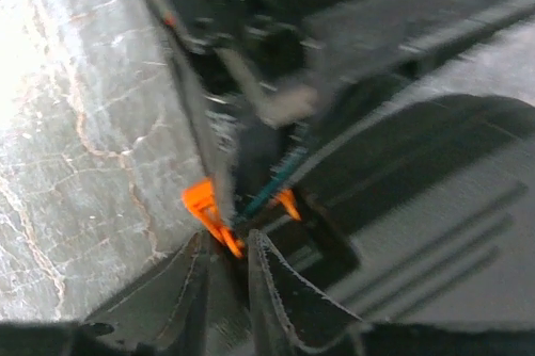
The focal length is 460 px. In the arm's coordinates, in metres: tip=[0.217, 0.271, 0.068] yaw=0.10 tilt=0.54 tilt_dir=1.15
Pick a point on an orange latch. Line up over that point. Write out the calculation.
Orange latch: pixel (200, 201)
Where the gripper would land: (221, 225)
Error right in the picture ≈ 0.001 m
Error up in the picture ≈ -0.008 m (measured parallel to the ground, though from here the point appears above the landing spot)
Picture right, in the arm's axes = (cos(yaw), sin(yaw)) = (cos(0.10), sin(0.10)) = (0.995, 0.100)
Picture up, in the arm's axes = (-sin(yaw), cos(yaw)) = (-0.100, 0.995)
Move = error right * picture right + error up * picture up = 0.001 * (0.995, 0.100) + (-0.008) * (-0.100, 0.995) = (0.002, -0.008) m
Target = tip + move = (0.217, 0.271) + (0.002, -0.008) = (0.219, 0.263) m
Length of the move = sqrt(0.002^2 + (-0.008)^2) = 0.008 m
Lined up before moving (within 0.02 m)? 0.008 < 0.02, so yes
